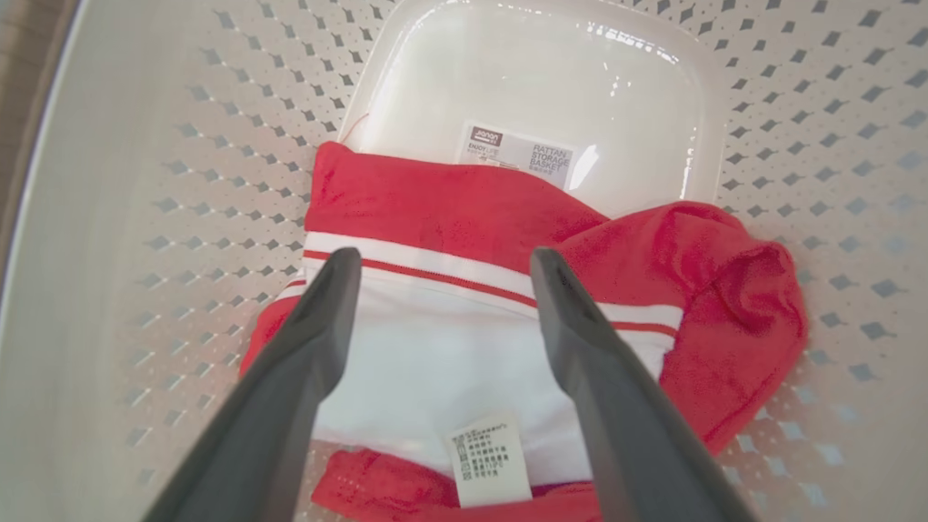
I need the width of the care tag. Answer in inches. Return JSON.
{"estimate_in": 1.0}
How far into the scene is the red garment, counting from the camera in inches? Return JSON.
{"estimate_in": 6.7}
Estimate the camera's range to the care tag. Answer in inches. Return JSON.
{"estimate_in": 6.3}
